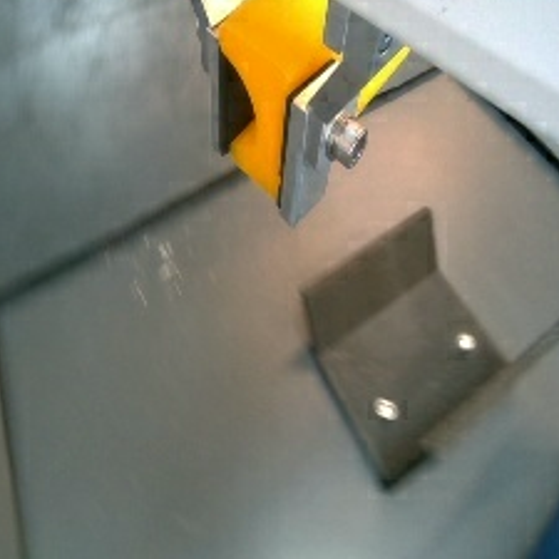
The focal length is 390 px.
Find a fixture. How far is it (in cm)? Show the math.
Position in the image: (396, 334)
Endpoints: (326, 386), (471, 314)
Apparent size = √((471 − 326)² + (386 − 314)²) = 162 px
Actual size ≈ 12.2 cm
Distance from the camera = focal length × actual size / apparent size = 390 × 12.2 / 162 = 29.4 cm
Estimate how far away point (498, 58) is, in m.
0.059
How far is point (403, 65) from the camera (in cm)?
41.3
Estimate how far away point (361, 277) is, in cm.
28.2
